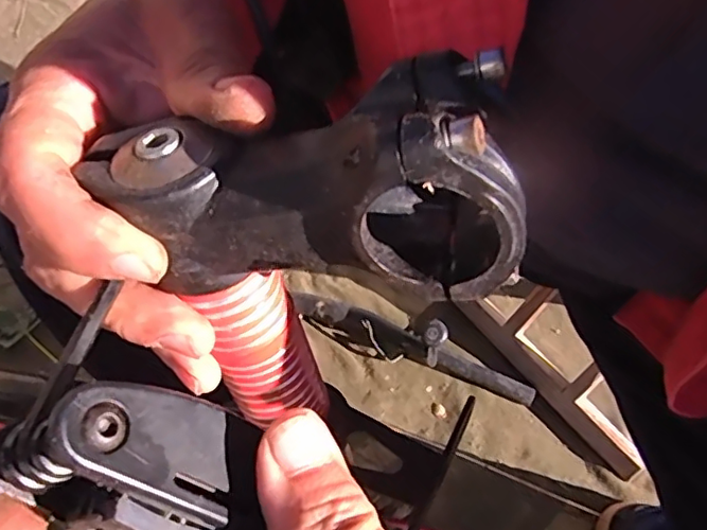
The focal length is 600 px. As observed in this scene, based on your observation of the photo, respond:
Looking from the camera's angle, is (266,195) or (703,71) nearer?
(266,195)

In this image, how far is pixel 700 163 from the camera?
200mm

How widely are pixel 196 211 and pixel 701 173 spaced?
166 millimetres

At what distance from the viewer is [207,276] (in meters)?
0.162

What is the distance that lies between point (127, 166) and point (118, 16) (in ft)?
0.214

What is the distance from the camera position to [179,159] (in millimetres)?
149

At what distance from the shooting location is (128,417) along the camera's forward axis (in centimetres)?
13.3

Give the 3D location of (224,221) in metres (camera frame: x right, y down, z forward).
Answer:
(-0.032, -0.011, 0.148)

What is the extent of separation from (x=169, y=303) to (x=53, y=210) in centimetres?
4.0

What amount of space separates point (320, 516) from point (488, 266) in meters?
0.067

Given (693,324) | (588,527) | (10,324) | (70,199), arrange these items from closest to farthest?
(70,199) → (693,324) → (588,527) → (10,324)

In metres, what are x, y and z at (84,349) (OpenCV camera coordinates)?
(-0.070, 0.022, 0.156)

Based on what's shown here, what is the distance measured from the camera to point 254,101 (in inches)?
5.92

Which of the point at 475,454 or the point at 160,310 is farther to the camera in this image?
the point at 475,454

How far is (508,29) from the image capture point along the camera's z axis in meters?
0.170

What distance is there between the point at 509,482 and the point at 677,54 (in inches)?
23.32

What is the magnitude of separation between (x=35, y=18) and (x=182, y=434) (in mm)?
1360

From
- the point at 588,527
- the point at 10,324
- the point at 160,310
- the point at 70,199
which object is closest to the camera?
the point at 70,199

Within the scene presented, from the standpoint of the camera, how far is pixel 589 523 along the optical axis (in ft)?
2.142

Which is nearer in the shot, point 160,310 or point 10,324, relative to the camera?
point 160,310

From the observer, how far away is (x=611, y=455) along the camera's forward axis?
697 millimetres

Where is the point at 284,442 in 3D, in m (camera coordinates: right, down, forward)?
(-0.016, 0.042, 0.143)

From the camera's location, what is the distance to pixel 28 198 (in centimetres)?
14.5
